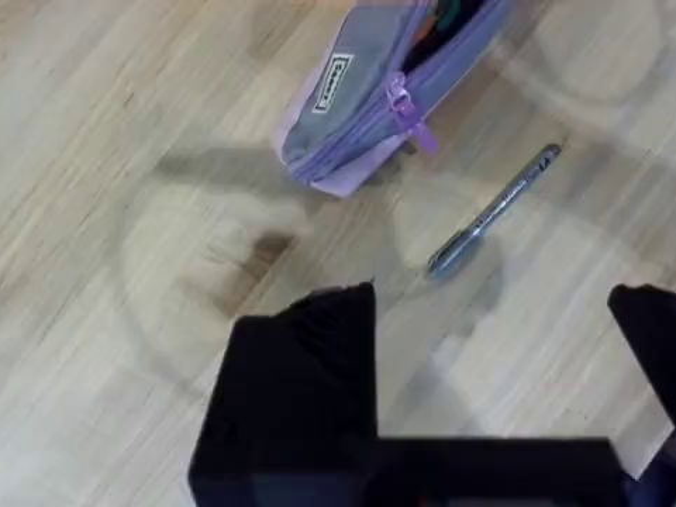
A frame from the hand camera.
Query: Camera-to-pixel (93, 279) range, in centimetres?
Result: 37.0
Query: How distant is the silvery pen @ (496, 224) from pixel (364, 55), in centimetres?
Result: 17.2
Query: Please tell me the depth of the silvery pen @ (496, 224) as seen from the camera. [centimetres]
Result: 39.6
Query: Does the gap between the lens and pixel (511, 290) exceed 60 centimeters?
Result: no
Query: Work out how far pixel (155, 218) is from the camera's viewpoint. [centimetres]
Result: 37.1
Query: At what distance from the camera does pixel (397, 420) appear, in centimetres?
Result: 39.8
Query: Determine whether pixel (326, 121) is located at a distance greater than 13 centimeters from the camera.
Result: yes
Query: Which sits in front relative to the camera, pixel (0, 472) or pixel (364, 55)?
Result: pixel (364, 55)
